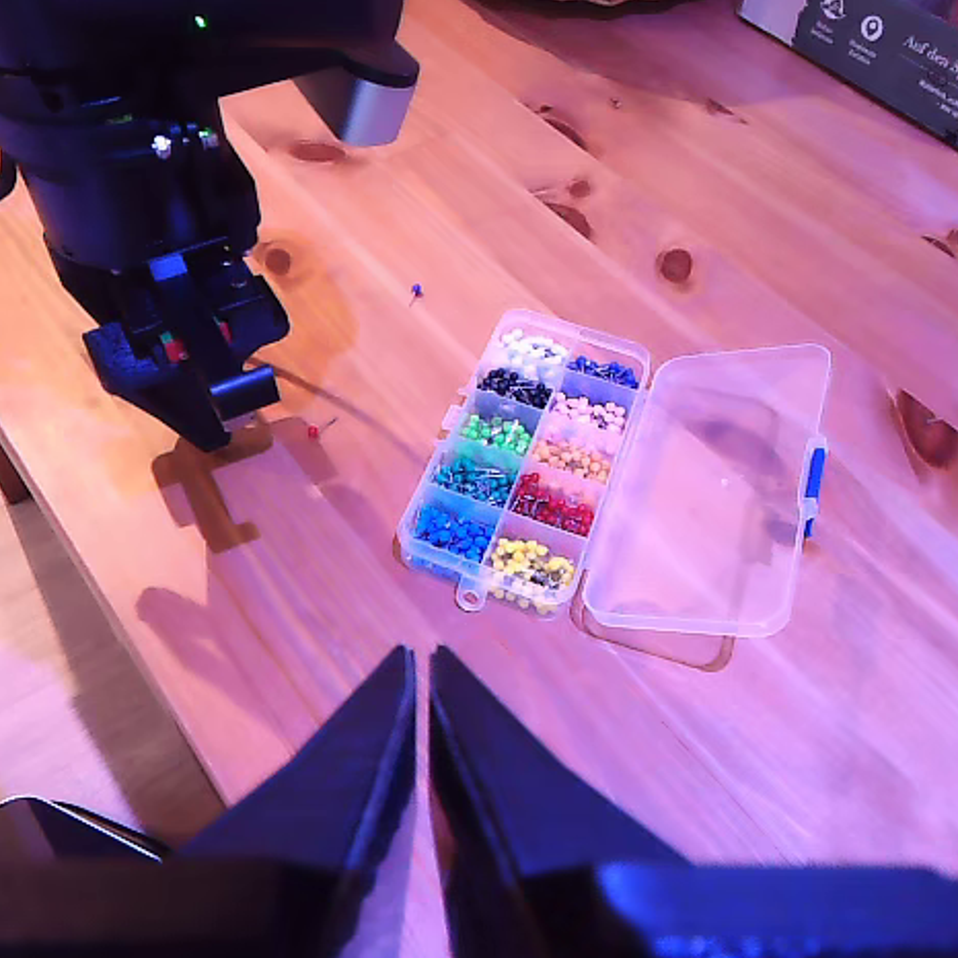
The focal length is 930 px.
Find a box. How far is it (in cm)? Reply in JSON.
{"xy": [706, 506], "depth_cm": 35.5}
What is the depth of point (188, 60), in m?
0.24
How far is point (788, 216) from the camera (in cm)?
46.0
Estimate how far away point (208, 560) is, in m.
0.33
